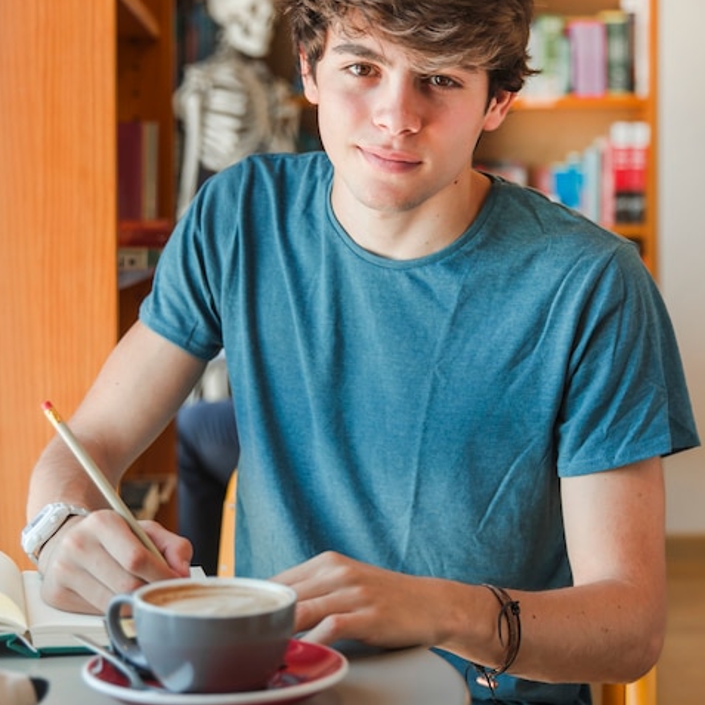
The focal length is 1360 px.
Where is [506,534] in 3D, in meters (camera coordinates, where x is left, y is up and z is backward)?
(-0.15, -0.17, -1.29)

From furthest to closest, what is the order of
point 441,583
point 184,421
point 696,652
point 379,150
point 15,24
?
point 696,652, point 184,421, point 15,24, point 379,150, point 441,583

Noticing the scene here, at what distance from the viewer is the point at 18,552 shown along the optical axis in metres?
1.79

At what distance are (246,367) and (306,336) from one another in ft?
0.24

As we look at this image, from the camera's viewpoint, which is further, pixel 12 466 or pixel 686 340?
pixel 686 340

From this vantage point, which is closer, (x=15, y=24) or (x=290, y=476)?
(x=290, y=476)

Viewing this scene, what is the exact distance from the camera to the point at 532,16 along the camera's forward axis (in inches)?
55.1

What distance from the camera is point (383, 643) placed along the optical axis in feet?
2.92

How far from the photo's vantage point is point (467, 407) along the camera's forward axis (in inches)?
51.2

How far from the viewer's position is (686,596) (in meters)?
4.11

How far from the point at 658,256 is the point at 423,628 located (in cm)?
384

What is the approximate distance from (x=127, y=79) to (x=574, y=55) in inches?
85.6

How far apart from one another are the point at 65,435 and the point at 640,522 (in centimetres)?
51

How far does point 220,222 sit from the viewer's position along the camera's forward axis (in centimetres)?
144

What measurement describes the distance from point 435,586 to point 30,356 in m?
0.98

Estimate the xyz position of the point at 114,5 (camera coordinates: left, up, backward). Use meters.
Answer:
(0.31, 0.45, -1.76)

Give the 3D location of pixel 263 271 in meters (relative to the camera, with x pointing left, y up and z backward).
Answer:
(0.09, 0.08, -1.41)

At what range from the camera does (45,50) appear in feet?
5.76

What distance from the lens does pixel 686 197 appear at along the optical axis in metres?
4.58

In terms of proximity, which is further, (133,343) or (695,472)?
(695,472)

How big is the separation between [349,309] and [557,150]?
3504 mm

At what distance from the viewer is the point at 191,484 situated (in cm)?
297

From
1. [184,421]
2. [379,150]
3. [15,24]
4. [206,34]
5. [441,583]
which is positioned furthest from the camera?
[206,34]
